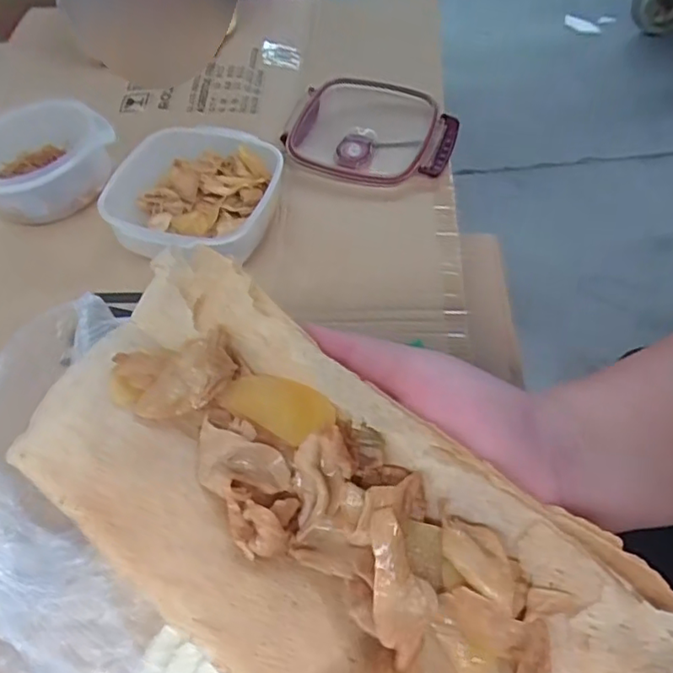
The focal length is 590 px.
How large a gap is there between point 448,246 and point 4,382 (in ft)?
1.317

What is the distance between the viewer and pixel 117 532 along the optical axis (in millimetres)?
209

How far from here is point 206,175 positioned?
1.923ft

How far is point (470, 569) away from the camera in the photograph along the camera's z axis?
8.32 inches

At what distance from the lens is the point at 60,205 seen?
61.8 cm

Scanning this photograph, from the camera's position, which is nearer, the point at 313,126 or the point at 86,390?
the point at 86,390

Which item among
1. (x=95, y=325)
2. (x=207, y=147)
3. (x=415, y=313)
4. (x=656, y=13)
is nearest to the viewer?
(x=95, y=325)

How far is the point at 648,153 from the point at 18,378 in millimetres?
1194

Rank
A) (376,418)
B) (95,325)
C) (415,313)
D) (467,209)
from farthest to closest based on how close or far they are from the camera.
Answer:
(467,209) → (415,313) → (95,325) → (376,418)

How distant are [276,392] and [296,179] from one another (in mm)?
434

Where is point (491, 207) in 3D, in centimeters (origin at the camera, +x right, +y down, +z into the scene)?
(32.7, -27.2, 125.6)

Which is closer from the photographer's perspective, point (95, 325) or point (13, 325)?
point (95, 325)

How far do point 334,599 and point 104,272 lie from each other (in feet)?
1.519

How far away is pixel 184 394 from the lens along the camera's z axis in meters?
0.251

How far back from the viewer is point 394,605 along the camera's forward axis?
20.0 centimetres

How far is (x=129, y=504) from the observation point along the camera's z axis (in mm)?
218

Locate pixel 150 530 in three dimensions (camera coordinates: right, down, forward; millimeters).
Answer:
(-67, 70, 213)

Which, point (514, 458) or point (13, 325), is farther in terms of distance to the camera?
point (13, 325)

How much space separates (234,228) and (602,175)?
0.912 m

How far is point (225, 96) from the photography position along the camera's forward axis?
0.712m

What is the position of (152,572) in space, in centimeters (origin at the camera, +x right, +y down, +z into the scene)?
(-6.2, 8.0, 20.1)

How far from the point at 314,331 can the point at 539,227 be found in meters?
1.129

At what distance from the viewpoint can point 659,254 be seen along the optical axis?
1.103 meters
